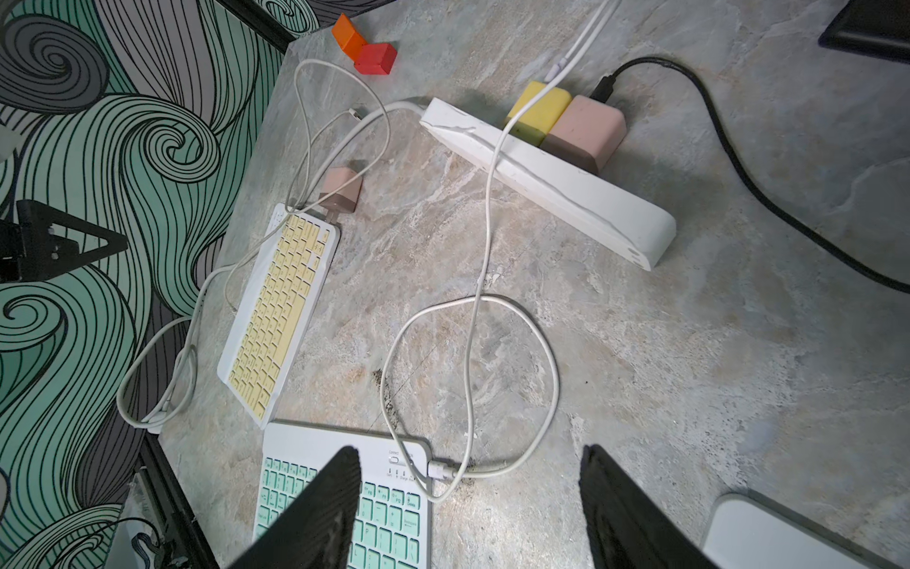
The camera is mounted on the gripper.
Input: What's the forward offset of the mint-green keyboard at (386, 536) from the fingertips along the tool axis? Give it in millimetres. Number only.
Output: 86
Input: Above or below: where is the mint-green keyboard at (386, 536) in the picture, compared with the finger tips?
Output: Below
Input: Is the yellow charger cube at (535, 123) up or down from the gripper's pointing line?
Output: up
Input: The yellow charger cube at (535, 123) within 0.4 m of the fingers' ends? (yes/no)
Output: Yes
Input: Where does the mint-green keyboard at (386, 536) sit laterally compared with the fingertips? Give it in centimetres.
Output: left 6.5
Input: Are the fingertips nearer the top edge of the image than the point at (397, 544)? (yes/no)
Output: Yes
